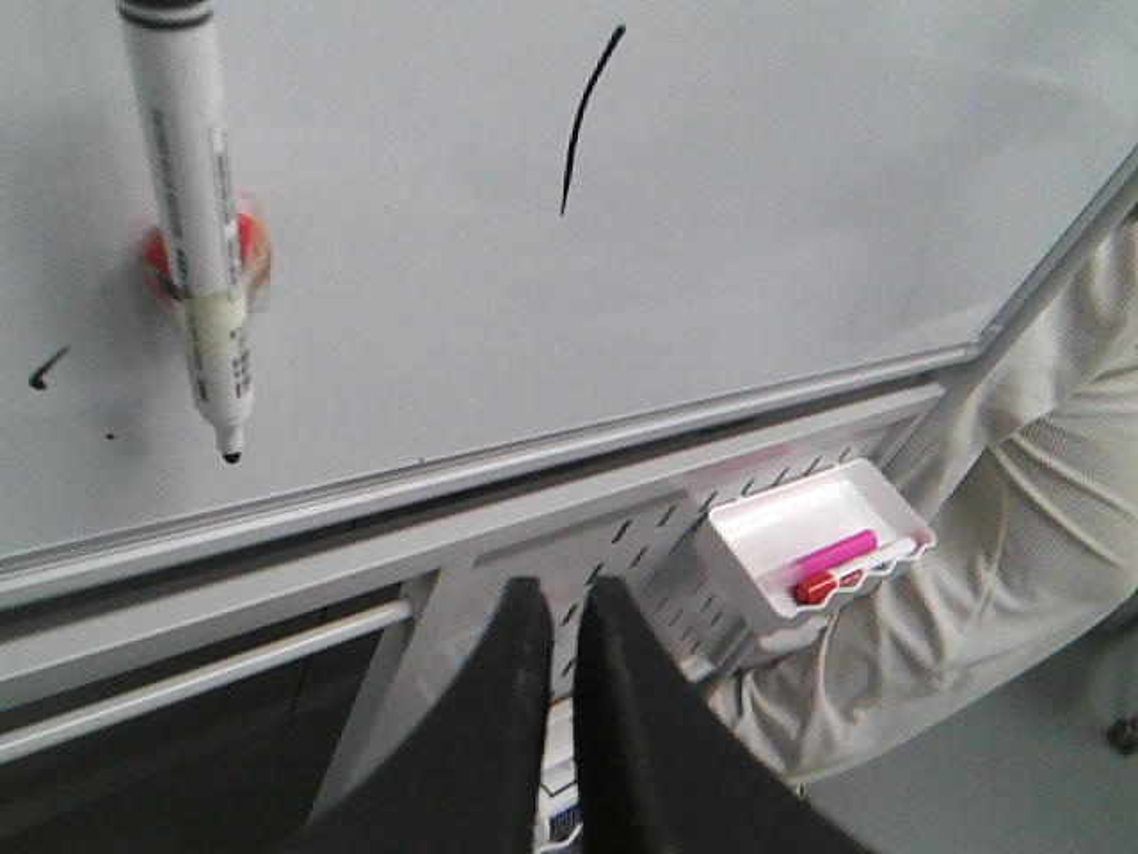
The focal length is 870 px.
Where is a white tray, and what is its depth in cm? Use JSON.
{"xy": [753, 538], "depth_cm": 60.4}
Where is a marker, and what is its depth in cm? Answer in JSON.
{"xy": [171, 40], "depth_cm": 15.4}
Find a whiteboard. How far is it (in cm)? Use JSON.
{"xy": [820, 187], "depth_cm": 36.2}
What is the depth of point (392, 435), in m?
0.311
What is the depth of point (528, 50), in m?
0.227
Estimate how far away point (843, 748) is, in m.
1.019
